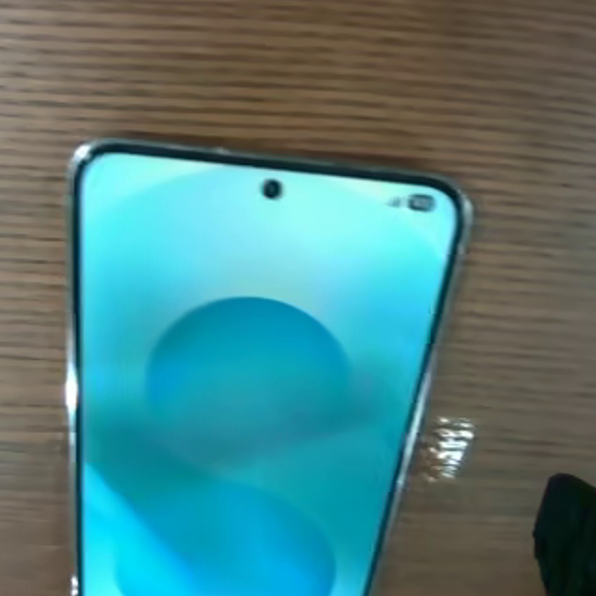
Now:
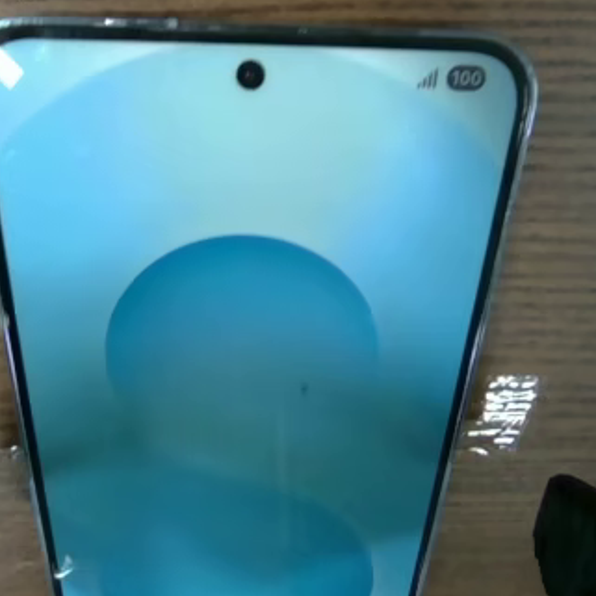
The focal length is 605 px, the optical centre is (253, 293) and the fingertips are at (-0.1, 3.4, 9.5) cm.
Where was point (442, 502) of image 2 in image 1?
[395, 513]
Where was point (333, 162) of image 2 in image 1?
[325, 252]
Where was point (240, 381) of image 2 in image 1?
[243, 406]
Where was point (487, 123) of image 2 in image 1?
[435, 233]
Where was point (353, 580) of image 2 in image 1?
[319, 575]
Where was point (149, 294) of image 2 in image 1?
[182, 336]
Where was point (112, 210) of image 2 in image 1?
[163, 275]
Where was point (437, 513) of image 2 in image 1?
[389, 522]
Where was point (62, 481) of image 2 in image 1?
[98, 479]
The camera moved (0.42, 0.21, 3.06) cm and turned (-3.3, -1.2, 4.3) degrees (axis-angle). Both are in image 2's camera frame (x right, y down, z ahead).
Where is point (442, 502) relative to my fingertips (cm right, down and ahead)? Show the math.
In image 1: (395, 513)
Lens distortion: small
Without the rotation = (395, 513) rotated by (3.3, 1.2, -4.3) degrees = (420, 464)
Disparity in y = 464 - 502 = -38 px
Pixels from centre = 464 - 293 = 171 px
Depth = (focal length * move down - pixels from centre * move ahead) / disparity = (605 * 0.21 - 171 * 3.06) / (-38) = (127.05 - 523.26) / (-38) = -396.21 / (-38) = 10.4 cm
Right of the camera = (x - centre x) * depth / focal length = (442 - 253) * 10.4 / 605 = 3.2 cm
Down from the camera = (y - centre y) * depth / focal length = (502 - 293) * 10.4 / 605 = 3.6 cm
Offset = (right, down, depth) - fingertips = (3.2, 3.6, 10.4) - (-0.1, 3.4, 9.5) = (3.3, 0.2, 0.9) cm
Is that point where the fingertips would close? maybe
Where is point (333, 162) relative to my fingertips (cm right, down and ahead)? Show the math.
In image 1: (325, 252)
Lens distortion: small
Without the rotation = (325, 252) rotated by (3.3, 1.2, -4.3) degrees = (334, 211)
Disparity in y = 211 - 162 = 49 px
Pixels from centre = 211 - 293 = -82 px
Depth = (focal length * move down - pixels from centre * move ahead) / disparity = (605 * 0.21 - (-82) * 3.06) / 49 = (127.05 - (-250.92)) / 49 = 377.97 / 49 = 7.7 cm
Right of the camera = (x - centre x) * depth / focal length = (333 - 253) * 7.7 / 605 = 1.0 cm
Down from the camera = (y - centre y) * depth / focal length = (162 - 293) * 7.7 / 605 = -1.7 cm
Offset = (right, down, depth) - fingertips = (1.0, -1.7, 7.7) - (-0.1, 3.4, 9.5) = (1.1, -5.1, -1.8) cm
Is that point where the fingertips would close? no
